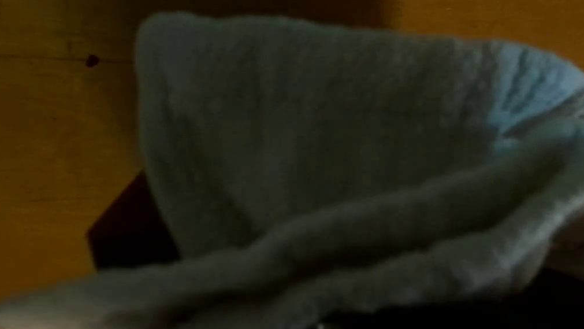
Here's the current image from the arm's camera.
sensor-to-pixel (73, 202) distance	225 mm
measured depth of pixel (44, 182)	221 mm
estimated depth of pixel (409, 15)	225 mm
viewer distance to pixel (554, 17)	237 mm
